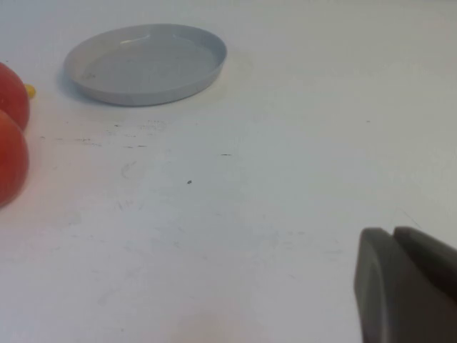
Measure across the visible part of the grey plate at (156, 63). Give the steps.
Actual size ≈ 17.5 cm
Opposite edges: (66, 72), (225, 57)
Size in pixels = sqrt((225 - 66)^2 + (72 - 57)^2) = 160 px
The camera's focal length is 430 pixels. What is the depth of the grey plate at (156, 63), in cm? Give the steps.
Distance = focal length * actual size / size in pixels = 430 * 17.5 / 160 = 47.0 cm
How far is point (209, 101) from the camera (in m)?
0.445
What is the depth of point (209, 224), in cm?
31.1
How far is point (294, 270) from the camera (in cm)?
27.7
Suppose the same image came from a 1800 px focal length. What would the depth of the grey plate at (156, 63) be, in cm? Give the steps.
Distance = focal length * actual size / size in pixels = 1800 * 17.5 / 160 = 196.9 cm
